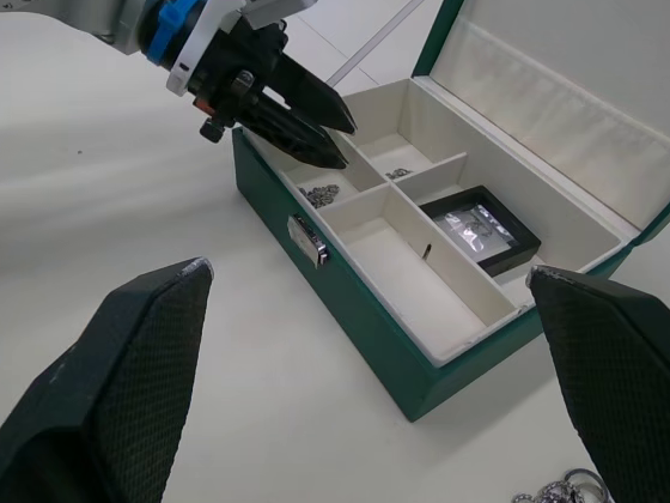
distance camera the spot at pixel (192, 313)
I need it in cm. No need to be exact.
about 9 centimetres

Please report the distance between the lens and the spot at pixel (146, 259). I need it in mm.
about 323 millimetres

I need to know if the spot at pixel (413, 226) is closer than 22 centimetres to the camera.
no

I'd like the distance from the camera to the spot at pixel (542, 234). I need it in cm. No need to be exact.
about 34 centimetres

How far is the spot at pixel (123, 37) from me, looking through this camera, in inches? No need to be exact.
about 10 inches

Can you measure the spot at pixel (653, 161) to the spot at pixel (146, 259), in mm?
about 333 millimetres

